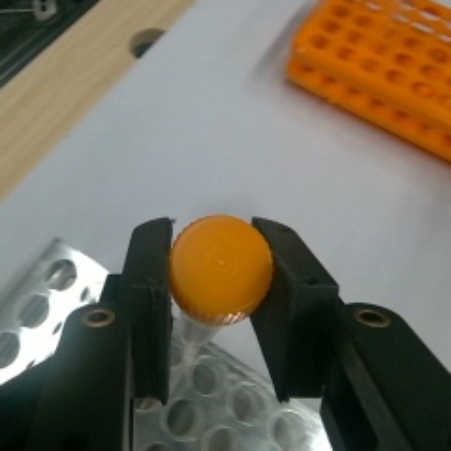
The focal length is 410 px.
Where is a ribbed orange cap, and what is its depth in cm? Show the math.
Position in the image: (220, 256)
Edges: (220, 217), (220, 324)
Size in the image = 324 - 217 = 107 px
Physical size: about 2.2 cm
Depth = focal length * physical size / size in the image = 410 * 2.2 / 107 = 8.4 cm
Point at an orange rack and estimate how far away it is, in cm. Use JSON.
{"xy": [382, 59], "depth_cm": 33.2}
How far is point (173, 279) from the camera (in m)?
0.082
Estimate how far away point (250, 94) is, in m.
0.372
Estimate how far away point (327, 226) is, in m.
0.322
